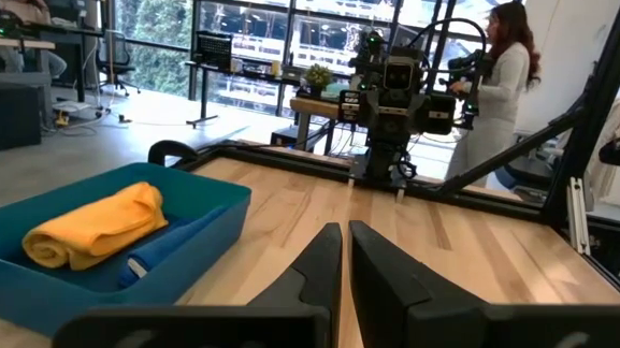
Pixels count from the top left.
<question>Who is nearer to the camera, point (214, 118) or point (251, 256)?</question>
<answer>Point (251, 256).</answer>
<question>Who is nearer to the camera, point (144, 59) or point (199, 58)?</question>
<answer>Point (199, 58).</answer>
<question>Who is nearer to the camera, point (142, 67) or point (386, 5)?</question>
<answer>Point (386, 5).</answer>
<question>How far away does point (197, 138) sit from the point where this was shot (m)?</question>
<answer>About 3.51 meters.</answer>
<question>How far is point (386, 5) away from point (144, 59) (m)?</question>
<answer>About 2.81 meters.</answer>
